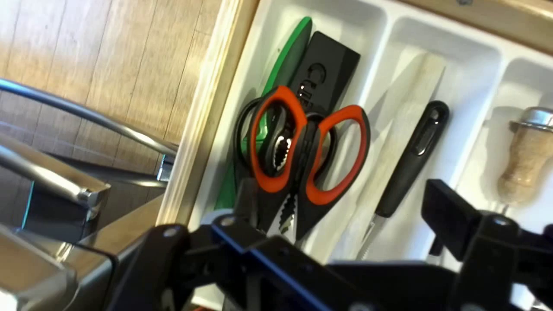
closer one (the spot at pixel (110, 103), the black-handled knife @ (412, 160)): The black-handled knife @ (412, 160)
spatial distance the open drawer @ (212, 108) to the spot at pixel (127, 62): 1013 millimeters
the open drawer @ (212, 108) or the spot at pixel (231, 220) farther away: The open drawer @ (212, 108)
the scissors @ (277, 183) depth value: 223 millimeters
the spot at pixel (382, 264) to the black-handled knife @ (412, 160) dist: 186 millimeters
